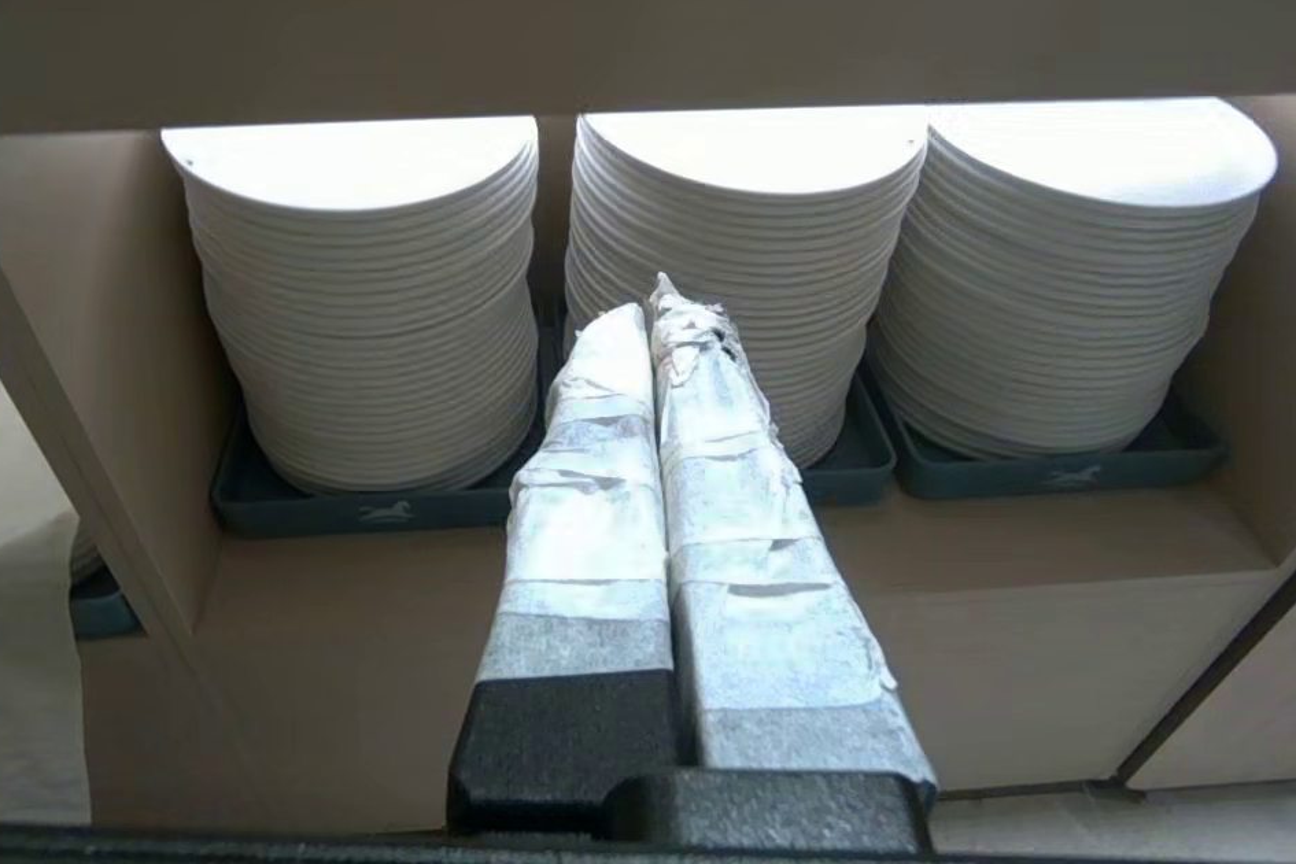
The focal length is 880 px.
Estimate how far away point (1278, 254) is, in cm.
62.5
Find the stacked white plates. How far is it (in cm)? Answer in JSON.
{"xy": [368, 288], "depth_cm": 54.4}
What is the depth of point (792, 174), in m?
0.53
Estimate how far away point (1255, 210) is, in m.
0.58
